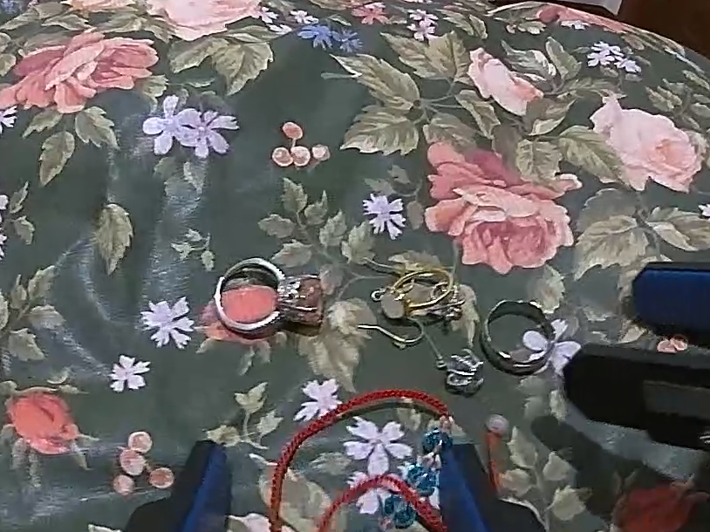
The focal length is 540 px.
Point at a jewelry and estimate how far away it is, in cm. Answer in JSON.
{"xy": [298, 295], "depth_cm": 14.8}
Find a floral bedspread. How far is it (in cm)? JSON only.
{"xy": [124, 82], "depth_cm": 15.6}
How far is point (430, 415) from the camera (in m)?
0.131
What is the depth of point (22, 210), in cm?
14.1
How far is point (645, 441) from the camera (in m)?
0.124
